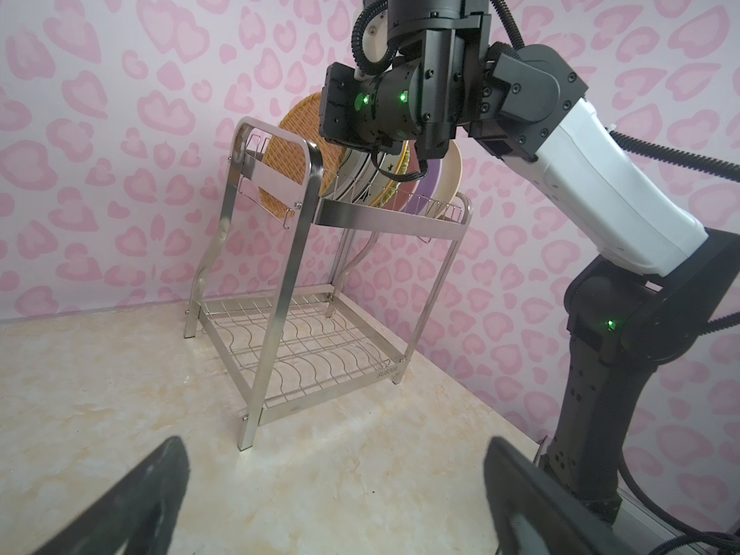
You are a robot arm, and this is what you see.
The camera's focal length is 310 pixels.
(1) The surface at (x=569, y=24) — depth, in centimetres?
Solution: 72.4 cm or so.
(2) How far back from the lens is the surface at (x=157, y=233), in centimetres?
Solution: Roughly 61.1 cm from the viewpoint.
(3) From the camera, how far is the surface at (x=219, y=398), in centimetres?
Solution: Depth: 49.3 cm.
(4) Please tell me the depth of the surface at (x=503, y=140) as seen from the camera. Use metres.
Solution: Somewhere near 0.266 m.
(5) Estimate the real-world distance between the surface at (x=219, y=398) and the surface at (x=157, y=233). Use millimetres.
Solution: ~363 mm
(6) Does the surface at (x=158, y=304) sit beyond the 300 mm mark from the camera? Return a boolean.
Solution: True
